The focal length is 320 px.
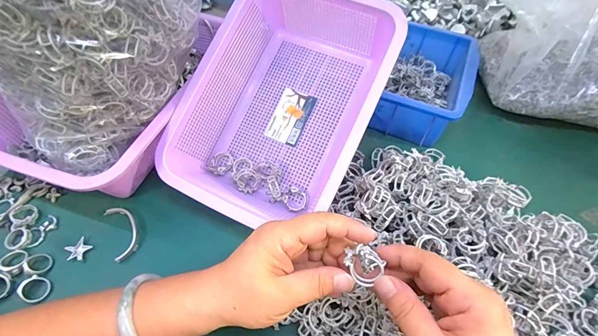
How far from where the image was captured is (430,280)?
0.201 meters

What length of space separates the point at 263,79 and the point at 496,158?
329 millimetres

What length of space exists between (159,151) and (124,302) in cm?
15.6

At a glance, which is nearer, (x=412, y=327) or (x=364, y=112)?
(x=412, y=327)

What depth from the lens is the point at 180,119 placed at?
1.111 feet

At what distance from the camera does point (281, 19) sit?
0.405 m

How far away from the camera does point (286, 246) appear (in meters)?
0.218

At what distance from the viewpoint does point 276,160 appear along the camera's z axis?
382mm

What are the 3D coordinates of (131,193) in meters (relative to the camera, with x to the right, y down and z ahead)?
(-0.190, 0.029, 0.358)

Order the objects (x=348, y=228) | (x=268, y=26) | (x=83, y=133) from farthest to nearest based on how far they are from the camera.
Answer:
1. (x=268, y=26)
2. (x=83, y=133)
3. (x=348, y=228)

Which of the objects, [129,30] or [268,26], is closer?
[129,30]

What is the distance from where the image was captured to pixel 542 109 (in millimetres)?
417

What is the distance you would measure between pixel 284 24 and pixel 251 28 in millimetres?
52

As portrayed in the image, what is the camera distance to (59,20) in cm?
23.2

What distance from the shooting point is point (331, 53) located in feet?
1.357

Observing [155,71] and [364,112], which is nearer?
[364,112]

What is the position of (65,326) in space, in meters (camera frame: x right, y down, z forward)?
(-0.161, 0.109, 0.218)

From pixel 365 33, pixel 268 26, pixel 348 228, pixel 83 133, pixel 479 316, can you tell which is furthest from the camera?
pixel 268 26

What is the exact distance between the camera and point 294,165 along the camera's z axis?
37.9 centimetres

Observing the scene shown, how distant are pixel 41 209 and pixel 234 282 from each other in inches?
11.15

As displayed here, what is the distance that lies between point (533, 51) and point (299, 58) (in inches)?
11.99

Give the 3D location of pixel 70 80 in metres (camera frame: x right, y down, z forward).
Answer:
(-0.190, -0.073, 0.262)

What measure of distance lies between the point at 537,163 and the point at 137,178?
19.63 inches
